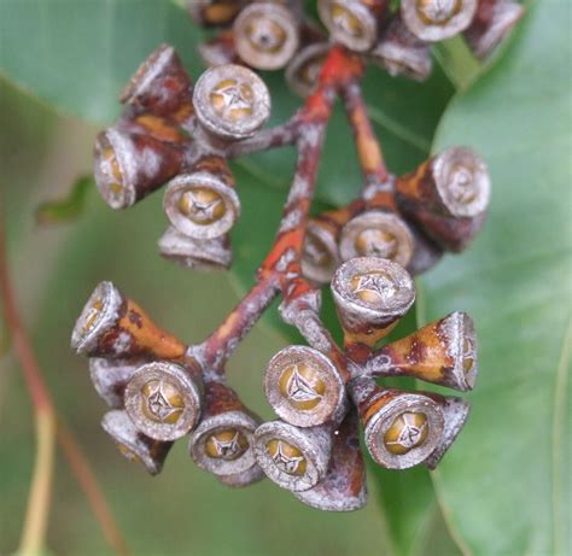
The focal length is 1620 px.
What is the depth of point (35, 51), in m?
0.213
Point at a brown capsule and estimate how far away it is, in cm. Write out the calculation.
Position in the image: (121, 329)
Edges: (80, 315), (184, 351)
Size in the image = √((184 - 80)² + (351 - 315)²) = 110 px
Physical size ≈ 1.1 cm
Distance = focal length × physical size / size in the image = 1620 × 1.1 / 110 = 16.2 cm
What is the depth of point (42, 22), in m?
0.213
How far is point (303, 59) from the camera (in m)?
0.200
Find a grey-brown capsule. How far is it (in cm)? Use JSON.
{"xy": [163, 401], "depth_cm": 16.0}
